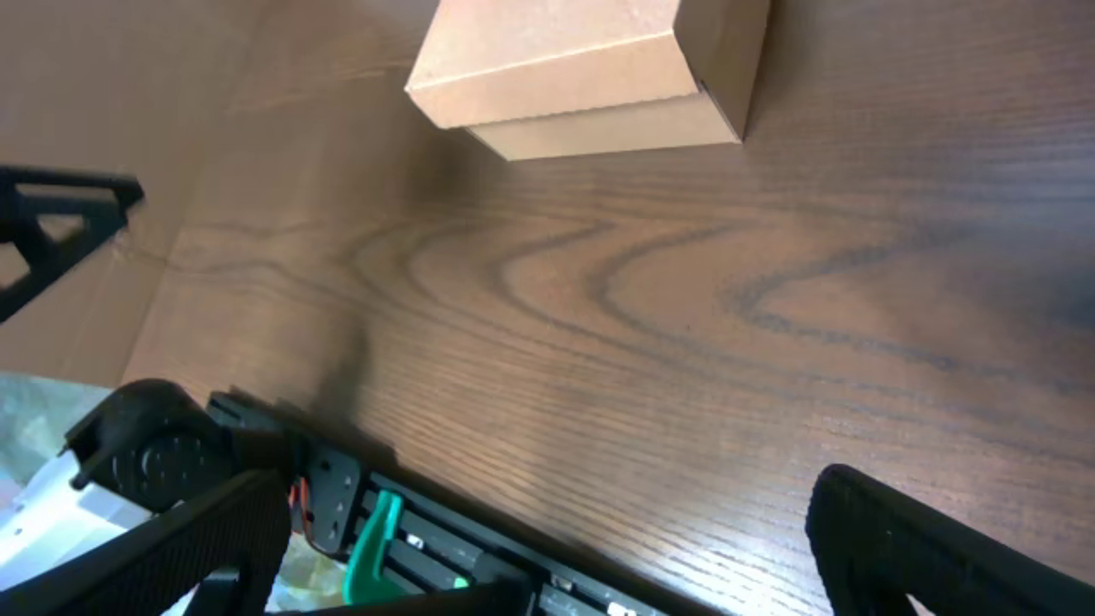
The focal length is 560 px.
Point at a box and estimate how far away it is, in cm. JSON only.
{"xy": [568, 77], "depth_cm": 30.2}
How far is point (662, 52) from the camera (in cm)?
26.2
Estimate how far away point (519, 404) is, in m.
0.38
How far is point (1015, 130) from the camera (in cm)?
25.3
